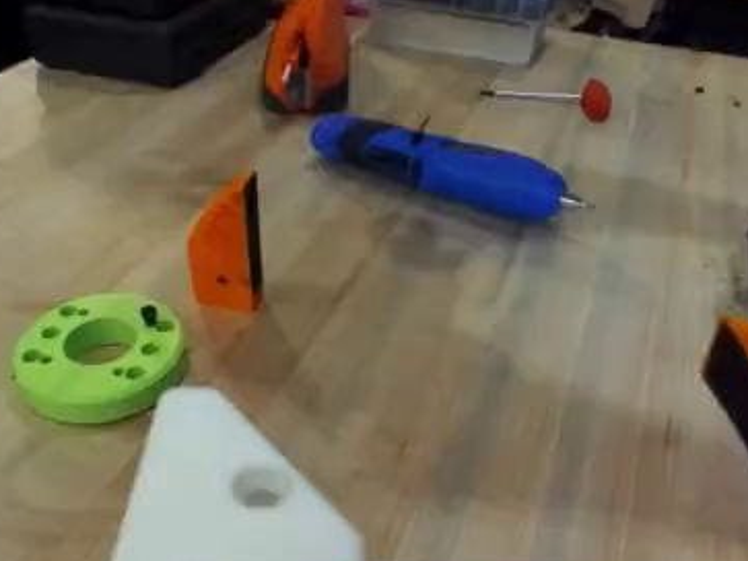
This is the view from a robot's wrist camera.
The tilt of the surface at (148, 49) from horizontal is 86 degrees.
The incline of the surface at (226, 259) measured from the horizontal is 86 degrees.
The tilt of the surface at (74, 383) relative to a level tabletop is 4 degrees.
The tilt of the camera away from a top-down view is 54 degrees.
